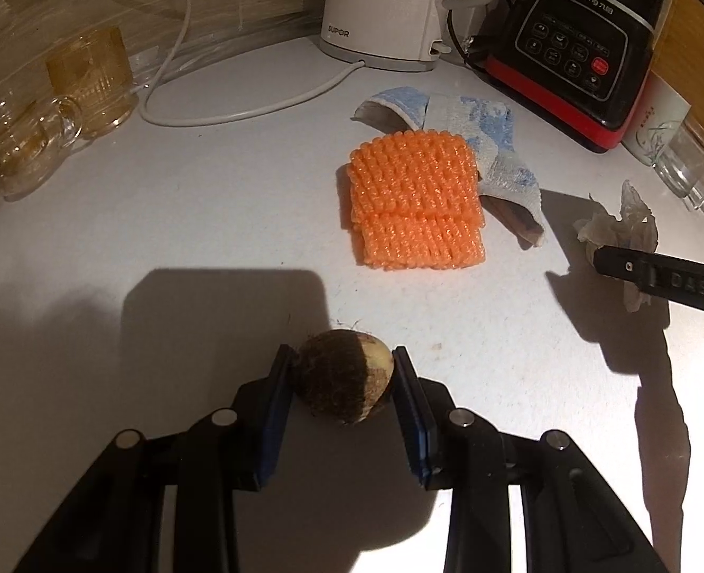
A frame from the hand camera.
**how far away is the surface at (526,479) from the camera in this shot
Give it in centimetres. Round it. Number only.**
6

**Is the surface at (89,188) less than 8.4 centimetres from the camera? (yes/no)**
no

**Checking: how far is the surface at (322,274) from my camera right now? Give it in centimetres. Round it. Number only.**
15

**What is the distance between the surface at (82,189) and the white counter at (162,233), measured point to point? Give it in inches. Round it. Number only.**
4

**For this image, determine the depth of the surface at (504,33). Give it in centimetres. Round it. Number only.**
27

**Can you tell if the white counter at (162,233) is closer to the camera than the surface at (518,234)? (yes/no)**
yes

